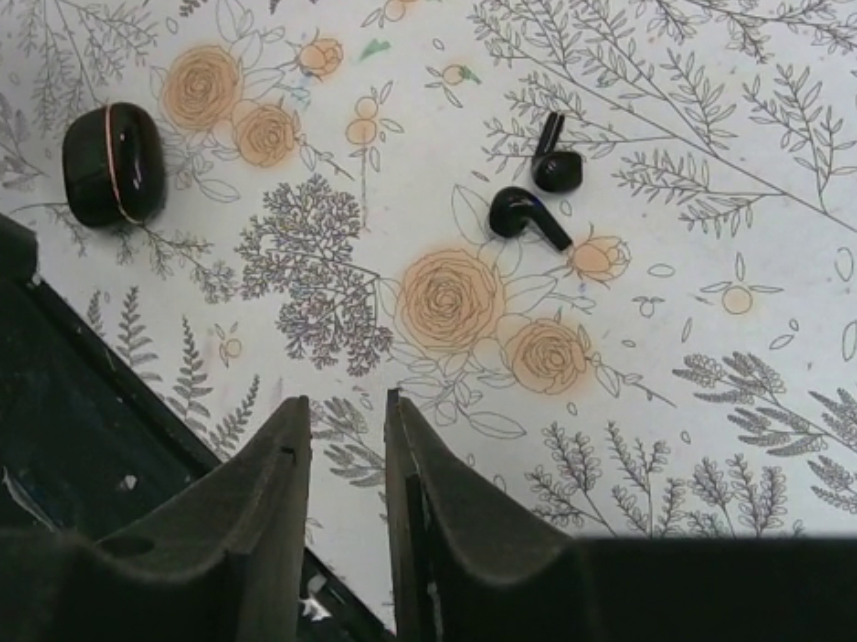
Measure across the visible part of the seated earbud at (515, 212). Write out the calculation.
Actual span ~ 2.4 cm
Edge pixels: (490, 207), (558, 223)
Span in the image = sqrt((558 - 490)**2 + (223 - 207)**2) = 70 px
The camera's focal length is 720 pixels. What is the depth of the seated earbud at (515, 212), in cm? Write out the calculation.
Depth = focal length * actual span / span in the image = 720 * 2.4 / 70 = 24.7 cm
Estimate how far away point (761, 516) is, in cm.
22.9
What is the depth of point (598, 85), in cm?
26.1
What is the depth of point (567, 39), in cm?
26.6
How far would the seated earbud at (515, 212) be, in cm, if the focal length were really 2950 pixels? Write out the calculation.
Depth = focal length * actual span / span in the image = 2950 * 2.4 / 70 = 101.1 cm
